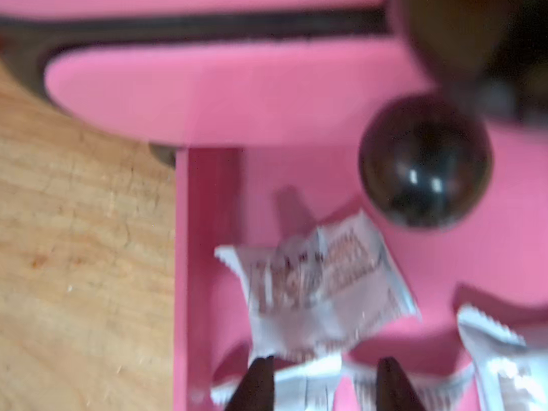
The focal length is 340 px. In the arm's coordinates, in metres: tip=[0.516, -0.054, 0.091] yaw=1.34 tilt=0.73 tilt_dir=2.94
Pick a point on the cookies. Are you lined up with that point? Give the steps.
Cookies: at (327, 296)
Going straight down, the gripper lands at: (321, 342)
Offset right in the picture ≈ 0.002 m
Offset up in the picture ≈ 0.017 m
Picture right, in the arm's axes = (cos(yaw), sin(yaw)) = (cos(1.34), sin(1.34)) = (0.229, 0.973)
Picture up, in the arm's axes = (-sin(yaw), cos(yaw)) = (-0.973, 0.229)
Move = offset right * picture right + offset up * picture up = 0.002 * (0.229, 0.973) + 0.017 * (-0.973, 0.229) = (-0.016, 0.006) m
New position = tip + move = (0.516, -0.054) + (-0.016, 0.006) = (0.500, -0.048) m
Distance to move = sqrt((-0.016)^2 + 0.006^2) = 0.017 m
Lined up (within 0.02 m)? 0.017 < 0.02, so yes
